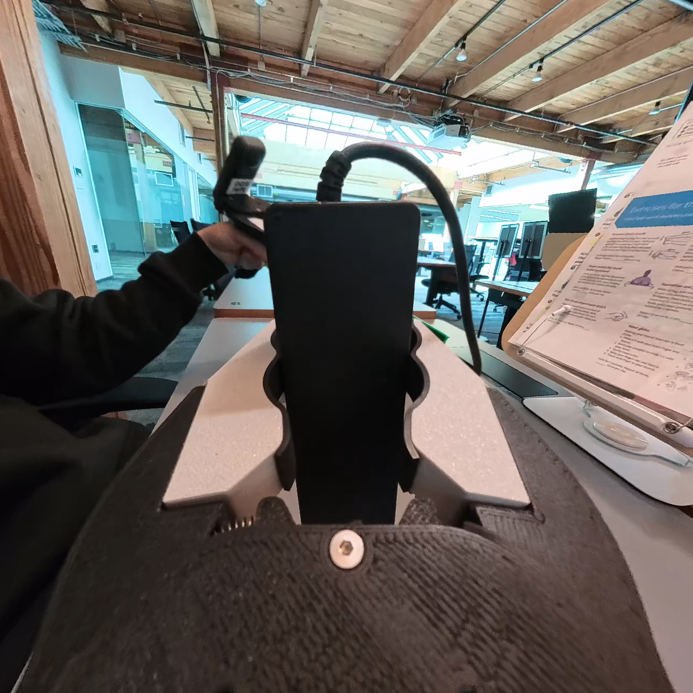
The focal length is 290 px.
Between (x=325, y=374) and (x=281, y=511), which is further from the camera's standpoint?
(x=325, y=374)

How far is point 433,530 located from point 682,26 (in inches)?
229.72

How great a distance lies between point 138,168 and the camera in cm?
475.8

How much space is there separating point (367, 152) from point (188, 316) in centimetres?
44.9

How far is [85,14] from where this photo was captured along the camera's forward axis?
3.48m

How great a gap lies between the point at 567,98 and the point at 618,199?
21.827 feet

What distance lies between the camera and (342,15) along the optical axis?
3.48m

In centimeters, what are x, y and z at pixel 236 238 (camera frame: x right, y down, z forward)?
(-16.4, -16.2, 43.5)

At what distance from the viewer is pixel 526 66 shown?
411.9 cm

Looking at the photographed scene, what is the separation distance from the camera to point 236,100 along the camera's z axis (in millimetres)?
4914

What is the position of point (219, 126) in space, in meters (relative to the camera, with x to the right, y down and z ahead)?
(-1.903, -3.305, 4.361)

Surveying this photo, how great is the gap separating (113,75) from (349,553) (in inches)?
246.75

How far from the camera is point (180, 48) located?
4.01m

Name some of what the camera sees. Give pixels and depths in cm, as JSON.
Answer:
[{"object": "flat black USB hub", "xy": [343, 337], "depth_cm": 10.1}, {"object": "dark sleeve", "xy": [112, 318], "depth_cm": 40.2}]

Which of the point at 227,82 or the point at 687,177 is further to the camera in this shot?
the point at 227,82

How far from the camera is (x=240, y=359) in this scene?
4.00 inches

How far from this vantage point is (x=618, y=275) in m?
0.40

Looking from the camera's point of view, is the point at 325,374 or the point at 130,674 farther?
the point at 325,374
